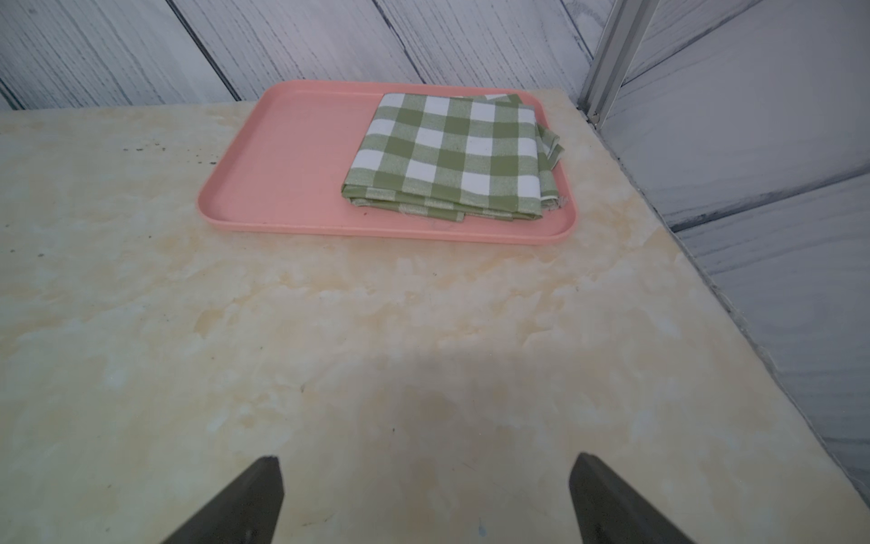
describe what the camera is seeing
A green and white checked cloth lies folded on the right side of a pink tray on a beige marbled surface, with pale grey panels behind and two dark gripper fingers at the bottom edge.

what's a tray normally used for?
Carrying or holding items

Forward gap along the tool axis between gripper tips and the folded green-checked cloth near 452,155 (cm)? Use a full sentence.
In the gripper's forward direction, the gap from the tips to the folded green-checked cloth near 452,155 measures 21.8 centimeters.

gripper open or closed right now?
Open, jaws wide apart

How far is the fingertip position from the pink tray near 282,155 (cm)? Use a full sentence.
Measured at the fingertips, my distance to the pink tray near 282,155 is 27.6 centimeters.

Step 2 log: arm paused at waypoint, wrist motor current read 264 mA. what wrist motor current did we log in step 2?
The wrist motor current logged in step 2 was 264 mA.

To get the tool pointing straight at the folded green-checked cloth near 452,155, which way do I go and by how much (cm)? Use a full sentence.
To face the folded green-checked cloth near 452,155 head-on, the hand should translate 1.8 centimeters right and 6.3 centimeters up.

